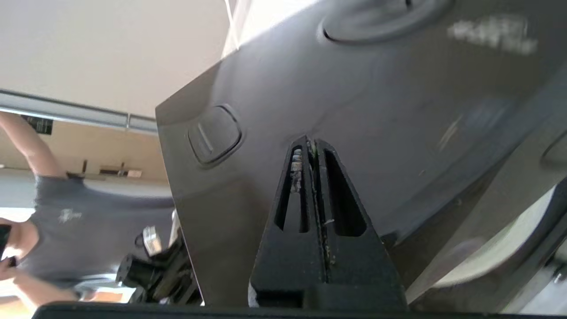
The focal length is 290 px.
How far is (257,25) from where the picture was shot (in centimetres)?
92.0

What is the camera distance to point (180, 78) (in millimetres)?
1075

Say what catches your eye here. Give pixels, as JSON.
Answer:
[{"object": "oval button", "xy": [215, 134]}]
